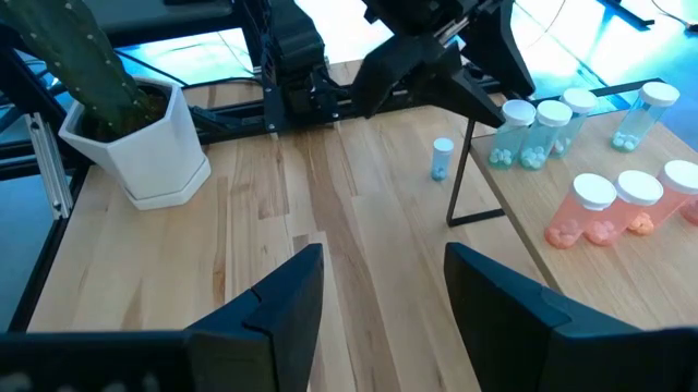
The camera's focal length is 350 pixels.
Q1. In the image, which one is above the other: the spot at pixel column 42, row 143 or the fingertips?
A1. the spot at pixel column 42, row 143

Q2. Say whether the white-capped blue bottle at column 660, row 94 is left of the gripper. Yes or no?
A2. no

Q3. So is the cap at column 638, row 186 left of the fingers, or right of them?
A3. right

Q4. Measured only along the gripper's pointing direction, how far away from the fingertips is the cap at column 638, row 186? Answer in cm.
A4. about 12.5 centimetres

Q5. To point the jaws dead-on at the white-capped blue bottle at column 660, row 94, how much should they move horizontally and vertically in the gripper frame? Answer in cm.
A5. right: 24.5 centimetres, up: 3.3 centimetres

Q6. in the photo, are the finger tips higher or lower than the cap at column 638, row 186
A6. lower

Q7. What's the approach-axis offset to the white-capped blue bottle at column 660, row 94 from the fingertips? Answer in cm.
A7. about 21.1 centimetres

